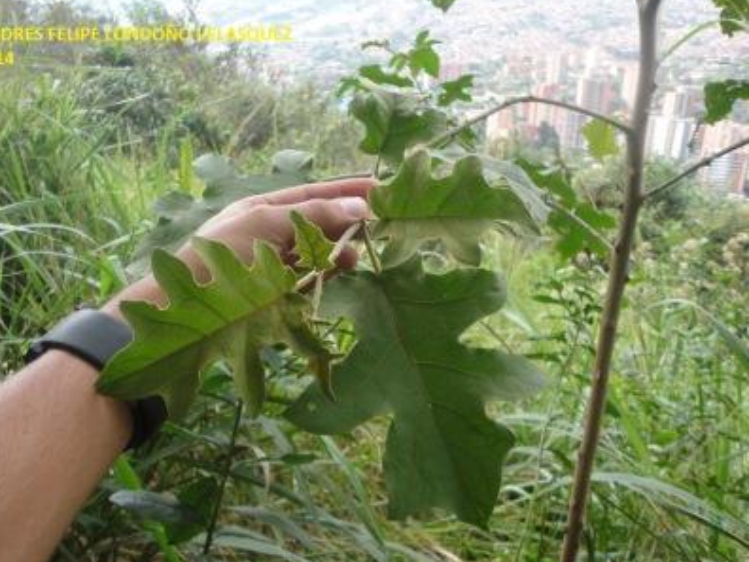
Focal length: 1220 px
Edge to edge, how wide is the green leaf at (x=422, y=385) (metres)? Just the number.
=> 0.14
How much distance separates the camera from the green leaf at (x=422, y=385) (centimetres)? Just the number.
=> 72
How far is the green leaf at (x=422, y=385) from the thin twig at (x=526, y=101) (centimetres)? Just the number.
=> 23
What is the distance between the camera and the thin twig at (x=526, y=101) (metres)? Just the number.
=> 0.84
